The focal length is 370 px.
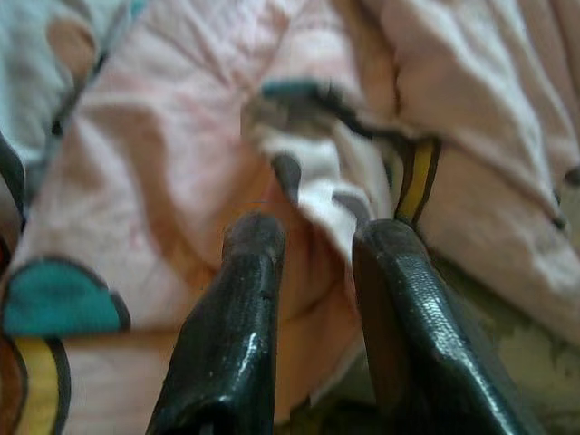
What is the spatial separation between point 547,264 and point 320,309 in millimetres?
110

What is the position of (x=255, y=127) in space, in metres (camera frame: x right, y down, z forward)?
(-0.014, -0.036, 0.145)

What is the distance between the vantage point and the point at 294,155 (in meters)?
0.146

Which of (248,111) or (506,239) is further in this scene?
(506,239)

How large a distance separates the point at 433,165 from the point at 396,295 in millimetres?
128

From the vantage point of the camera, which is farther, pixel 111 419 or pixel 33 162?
pixel 33 162

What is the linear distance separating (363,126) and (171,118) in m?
0.100

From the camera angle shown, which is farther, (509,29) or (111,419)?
(509,29)

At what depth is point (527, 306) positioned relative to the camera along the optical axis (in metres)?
0.173

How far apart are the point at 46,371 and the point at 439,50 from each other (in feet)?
0.715

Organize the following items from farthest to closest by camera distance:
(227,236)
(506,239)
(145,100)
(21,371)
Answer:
(145,100), (506,239), (21,371), (227,236)

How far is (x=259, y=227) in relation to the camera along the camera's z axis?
0.092 meters

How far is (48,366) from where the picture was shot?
5.66 inches

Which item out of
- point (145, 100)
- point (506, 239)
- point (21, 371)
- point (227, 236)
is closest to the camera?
point (227, 236)

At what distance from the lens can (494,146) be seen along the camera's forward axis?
0.165 m

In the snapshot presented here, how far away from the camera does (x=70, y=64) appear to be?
19.7 centimetres

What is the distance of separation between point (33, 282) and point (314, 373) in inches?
4.80

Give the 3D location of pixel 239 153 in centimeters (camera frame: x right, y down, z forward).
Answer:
(-2.8, -3.6, 20.2)

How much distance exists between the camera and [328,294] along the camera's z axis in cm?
16.7

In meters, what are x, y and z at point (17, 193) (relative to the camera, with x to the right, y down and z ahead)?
(-0.133, -0.012, 0.176)

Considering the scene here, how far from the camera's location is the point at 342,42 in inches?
7.39

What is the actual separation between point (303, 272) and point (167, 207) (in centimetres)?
7.3

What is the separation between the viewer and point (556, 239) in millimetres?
174
